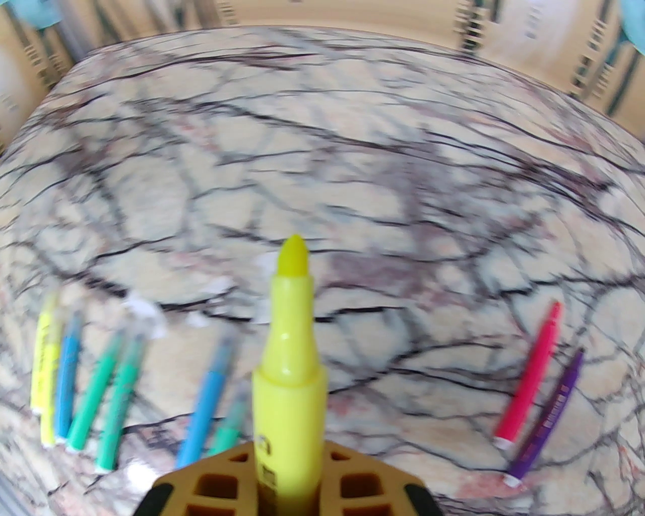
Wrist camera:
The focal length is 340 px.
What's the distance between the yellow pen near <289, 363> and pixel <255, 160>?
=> approximately 26.8cm
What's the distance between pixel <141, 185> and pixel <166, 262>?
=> approximately 9.8cm
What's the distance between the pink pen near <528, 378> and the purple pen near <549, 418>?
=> approximately 3.9cm
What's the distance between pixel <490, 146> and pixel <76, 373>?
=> approximately 44.0cm
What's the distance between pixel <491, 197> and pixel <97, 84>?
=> approximately 58.2cm
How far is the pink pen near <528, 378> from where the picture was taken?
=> approximately 18.1cm
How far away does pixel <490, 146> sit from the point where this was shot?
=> approximately 27.8cm
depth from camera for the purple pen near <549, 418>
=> approximately 16.4cm
